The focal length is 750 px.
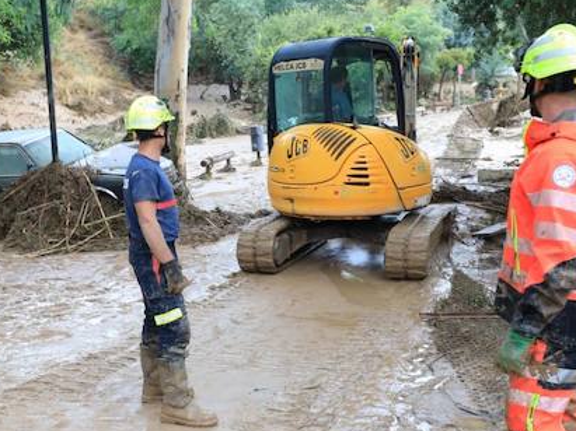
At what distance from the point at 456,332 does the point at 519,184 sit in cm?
348

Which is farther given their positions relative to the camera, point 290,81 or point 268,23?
point 268,23

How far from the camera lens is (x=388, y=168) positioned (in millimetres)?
7983

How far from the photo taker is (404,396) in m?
5.06

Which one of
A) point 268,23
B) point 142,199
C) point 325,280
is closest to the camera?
point 142,199

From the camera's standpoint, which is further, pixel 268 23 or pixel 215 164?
pixel 268 23

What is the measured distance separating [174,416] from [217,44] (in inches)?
1293

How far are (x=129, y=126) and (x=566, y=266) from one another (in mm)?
2592

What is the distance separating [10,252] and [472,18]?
9.66 metres

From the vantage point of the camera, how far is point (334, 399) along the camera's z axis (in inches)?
197

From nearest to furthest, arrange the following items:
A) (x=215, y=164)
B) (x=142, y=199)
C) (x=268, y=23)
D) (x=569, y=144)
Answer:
1. (x=569, y=144)
2. (x=142, y=199)
3. (x=215, y=164)
4. (x=268, y=23)

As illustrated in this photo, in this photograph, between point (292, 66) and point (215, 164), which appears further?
point (215, 164)

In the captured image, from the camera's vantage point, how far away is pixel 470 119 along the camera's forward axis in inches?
1218

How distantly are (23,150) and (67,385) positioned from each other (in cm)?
703

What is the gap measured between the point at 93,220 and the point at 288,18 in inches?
1126

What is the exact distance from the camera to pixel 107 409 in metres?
4.85

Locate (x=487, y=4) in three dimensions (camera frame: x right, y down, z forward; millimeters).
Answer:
(3555, -3797, 13973)

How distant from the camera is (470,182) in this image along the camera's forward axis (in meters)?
15.5

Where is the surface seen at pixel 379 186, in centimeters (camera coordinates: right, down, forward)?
(93, -30, 792)

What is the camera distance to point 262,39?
3527 cm

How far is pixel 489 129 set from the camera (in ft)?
96.8

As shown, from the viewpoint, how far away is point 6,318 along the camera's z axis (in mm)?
7019

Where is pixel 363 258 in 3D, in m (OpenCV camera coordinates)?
(0.91, 0.53, 9.32)
